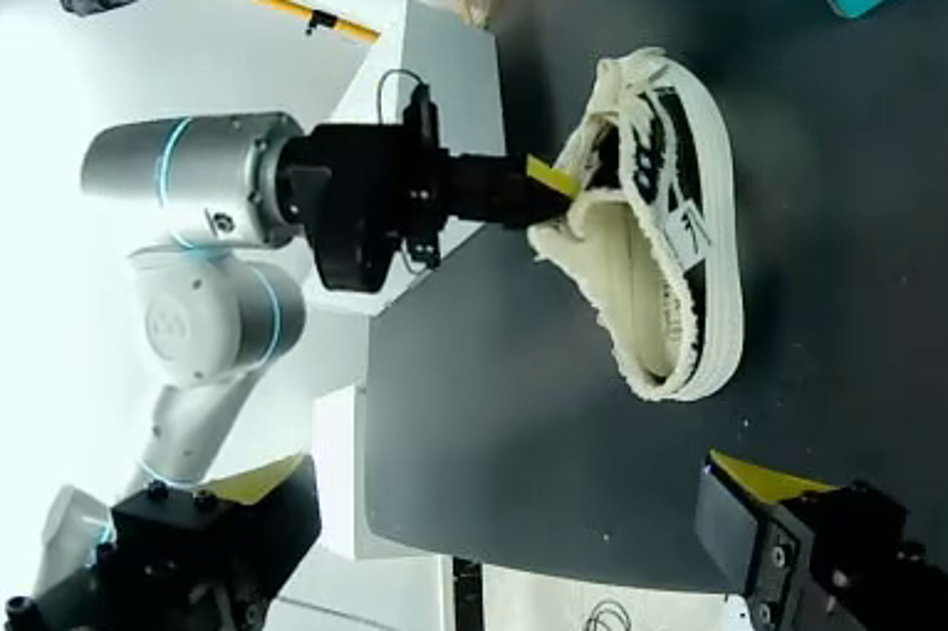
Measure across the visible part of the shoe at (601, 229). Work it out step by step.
Actual span ≈ 13.4 cm
Opposite edges: (530, 234), (732, 220)
Apparent span = √((732 - 530)² + (234 - 220)²) = 202 px
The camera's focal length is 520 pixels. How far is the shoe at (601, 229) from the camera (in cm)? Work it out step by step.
Depth = focal length · actual span / apparent span = 520 · 13.4 / 202 = 34.5 cm
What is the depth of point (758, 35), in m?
0.323
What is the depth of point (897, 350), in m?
0.219
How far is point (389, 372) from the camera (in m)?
0.739
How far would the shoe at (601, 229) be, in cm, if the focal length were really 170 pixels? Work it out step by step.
Depth = focal length · actual span / apparent span = 170 · 13.4 / 202 = 11.3 cm
